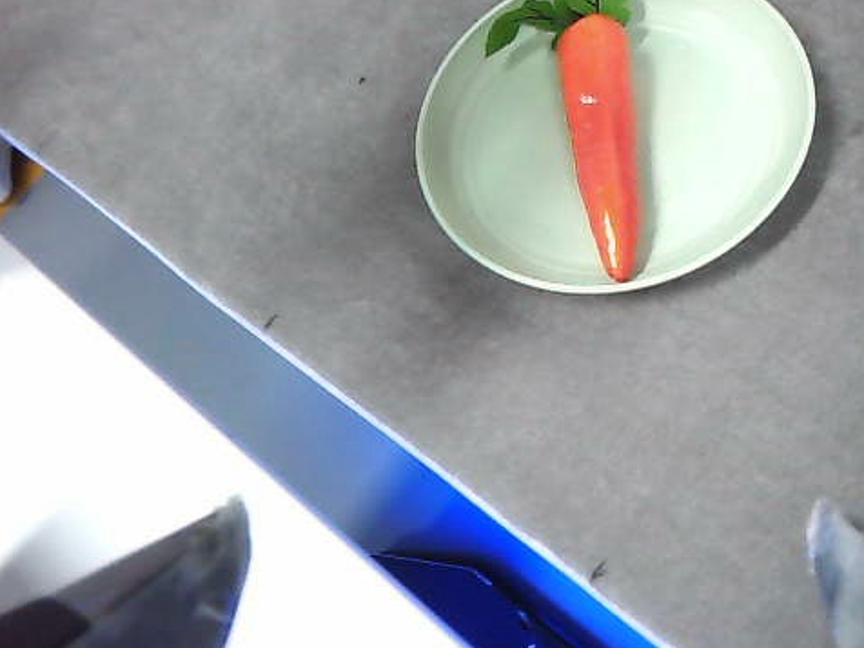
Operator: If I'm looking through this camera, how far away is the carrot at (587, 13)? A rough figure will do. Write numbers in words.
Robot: forty-three centimetres
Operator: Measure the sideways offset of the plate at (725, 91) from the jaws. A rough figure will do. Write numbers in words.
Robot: ten centimetres to the right
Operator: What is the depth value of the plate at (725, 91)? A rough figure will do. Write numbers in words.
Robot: forty-two centimetres
